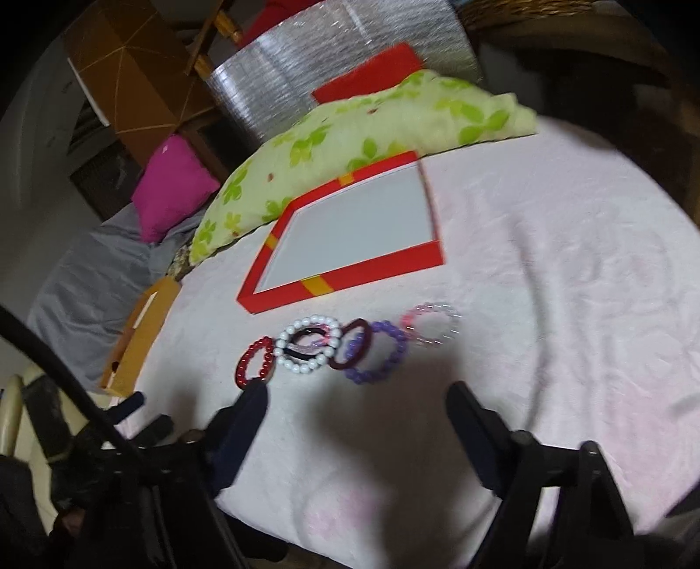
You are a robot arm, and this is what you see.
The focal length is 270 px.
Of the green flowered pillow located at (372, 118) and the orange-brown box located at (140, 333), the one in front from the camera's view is the green flowered pillow.
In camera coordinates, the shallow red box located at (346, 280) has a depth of 28.2 cm.
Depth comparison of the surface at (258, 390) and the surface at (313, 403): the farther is the surface at (313, 403).
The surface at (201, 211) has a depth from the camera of 82.8 cm.
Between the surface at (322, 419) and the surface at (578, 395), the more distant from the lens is the surface at (322, 419).
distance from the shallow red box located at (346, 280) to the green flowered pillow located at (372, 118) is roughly 34.7 cm
